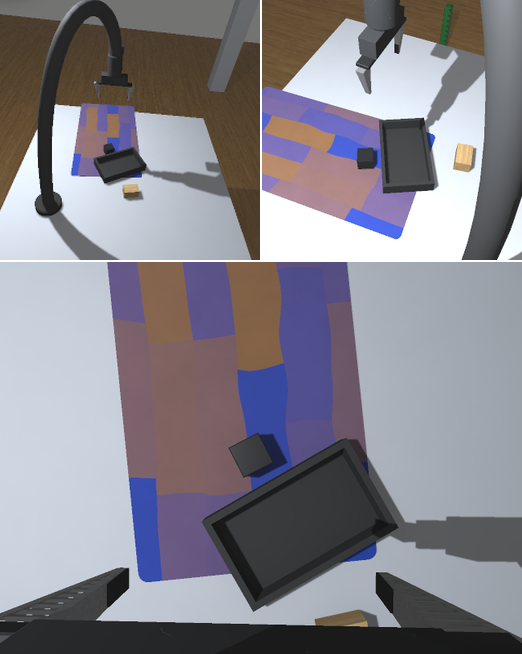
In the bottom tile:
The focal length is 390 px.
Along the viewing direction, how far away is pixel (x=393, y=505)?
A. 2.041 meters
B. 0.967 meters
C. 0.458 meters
C
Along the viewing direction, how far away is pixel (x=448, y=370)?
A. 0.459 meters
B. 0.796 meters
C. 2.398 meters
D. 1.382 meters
A
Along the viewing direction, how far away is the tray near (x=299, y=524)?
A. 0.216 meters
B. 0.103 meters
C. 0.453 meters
C
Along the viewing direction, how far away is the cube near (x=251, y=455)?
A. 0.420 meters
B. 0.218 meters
A
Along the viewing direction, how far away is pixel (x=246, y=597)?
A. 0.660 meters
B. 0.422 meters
B
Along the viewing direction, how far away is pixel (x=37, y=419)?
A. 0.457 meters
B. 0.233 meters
A
